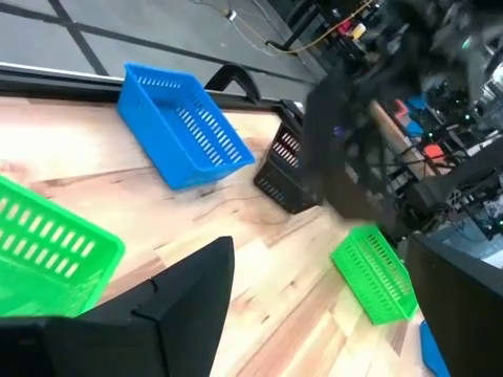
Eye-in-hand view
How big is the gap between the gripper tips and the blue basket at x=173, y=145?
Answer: Approx. 29.2 centimeters
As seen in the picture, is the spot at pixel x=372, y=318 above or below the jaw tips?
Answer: Below
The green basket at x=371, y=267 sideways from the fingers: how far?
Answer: Right: 11.1 centimeters
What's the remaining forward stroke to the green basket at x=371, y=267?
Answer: Approx. 34.2 centimeters
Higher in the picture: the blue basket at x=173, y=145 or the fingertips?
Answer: The blue basket at x=173, y=145
